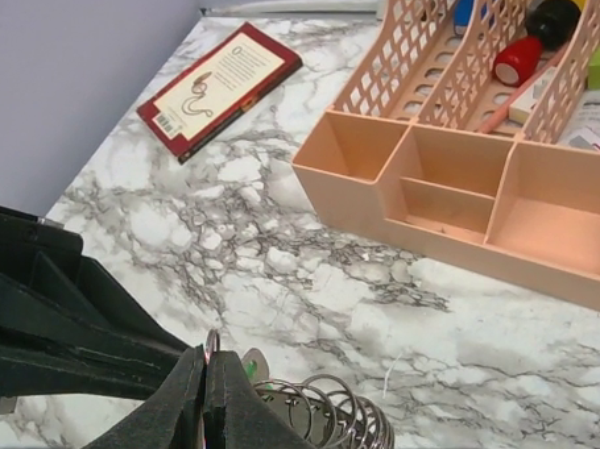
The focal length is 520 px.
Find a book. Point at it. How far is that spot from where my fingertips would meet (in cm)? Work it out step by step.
Where the fingertips would meet: pixel (209, 359), depth ≈ 14.9 cm
Book: pixel (249, 63), depth ≈ 66.8 cm
Forward = object depth − fingertip depth = 66.8 − 14.9 = 51.9 cm
Right of the fingertips ≈ 2.8 cm
Down from the fingertips ≈ -31.9 cm
Total distance = √(forward² + right² + down²) = √(51.9² + 2.8² + (-31.9)²) = 61.0 cm
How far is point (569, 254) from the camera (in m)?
0.373
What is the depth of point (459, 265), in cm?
42.4
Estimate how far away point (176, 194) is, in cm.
63.0
